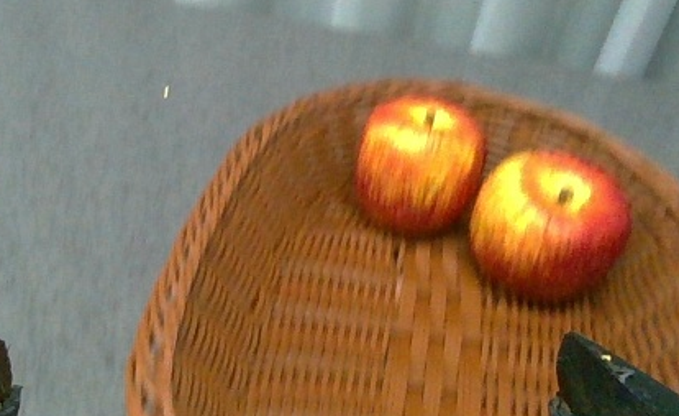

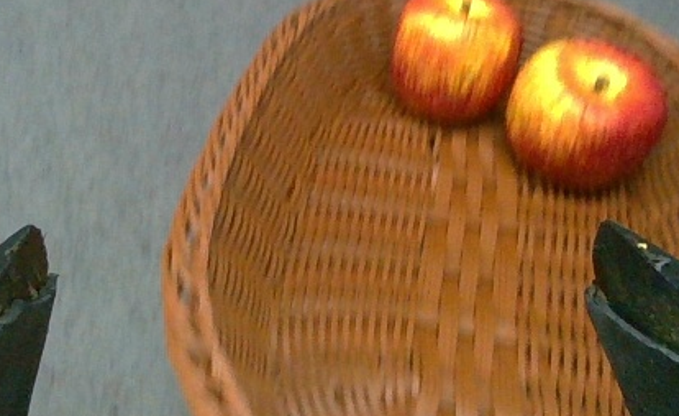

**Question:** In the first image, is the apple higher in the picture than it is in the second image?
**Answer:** No

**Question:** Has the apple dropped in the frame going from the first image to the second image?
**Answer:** No

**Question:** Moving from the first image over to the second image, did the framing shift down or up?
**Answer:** Down

